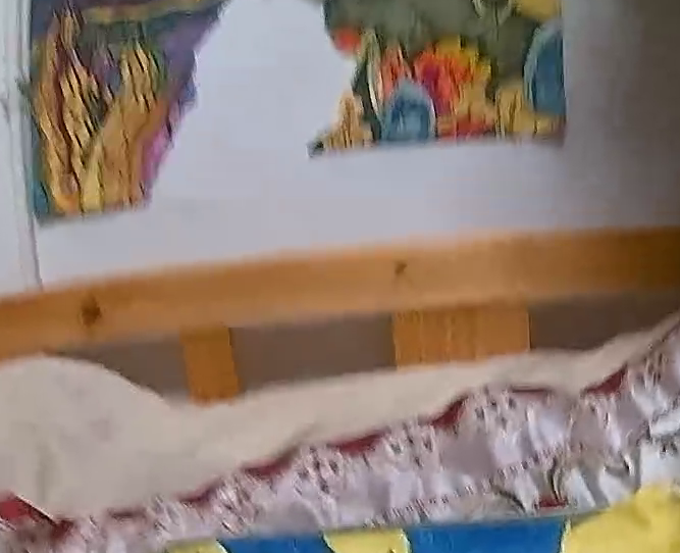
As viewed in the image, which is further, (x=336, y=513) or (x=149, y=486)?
(x=149, y=486)

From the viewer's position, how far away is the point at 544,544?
0.409 metres

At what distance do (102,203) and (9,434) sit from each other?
23.3 centimetres

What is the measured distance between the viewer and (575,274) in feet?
2.080

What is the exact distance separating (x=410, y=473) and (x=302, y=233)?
0.897ft

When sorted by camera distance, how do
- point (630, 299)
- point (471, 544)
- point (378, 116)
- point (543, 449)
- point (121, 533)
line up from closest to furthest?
point (471, 544), point (543, 449), point (121, 533), point (630, 299), point (378, 116)

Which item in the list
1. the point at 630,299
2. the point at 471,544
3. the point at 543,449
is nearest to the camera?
the point at 471,544

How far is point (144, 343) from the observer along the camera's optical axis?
672mm

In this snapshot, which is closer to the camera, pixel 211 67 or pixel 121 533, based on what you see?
pixel 121 533

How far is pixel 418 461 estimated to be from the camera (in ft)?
1.732

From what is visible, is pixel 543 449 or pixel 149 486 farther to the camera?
pixel 149 486

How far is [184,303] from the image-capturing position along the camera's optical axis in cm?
66.6

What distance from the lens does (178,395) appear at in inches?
26.48

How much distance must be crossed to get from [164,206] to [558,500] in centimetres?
45.4

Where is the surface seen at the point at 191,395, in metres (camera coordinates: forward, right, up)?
(0.672, -0.135, -0.102)

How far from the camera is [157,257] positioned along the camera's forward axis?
72.4 cm

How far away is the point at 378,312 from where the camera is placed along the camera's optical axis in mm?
653

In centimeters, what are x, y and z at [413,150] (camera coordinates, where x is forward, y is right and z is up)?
(69.4, 6.4, 11.6)

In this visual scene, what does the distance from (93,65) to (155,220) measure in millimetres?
169

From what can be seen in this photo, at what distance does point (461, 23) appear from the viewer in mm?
675

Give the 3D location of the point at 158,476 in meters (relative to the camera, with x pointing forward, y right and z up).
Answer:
(0.590, -0.150, -0.154)

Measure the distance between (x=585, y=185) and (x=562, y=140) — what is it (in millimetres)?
48

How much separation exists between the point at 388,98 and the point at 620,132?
0.216 meters
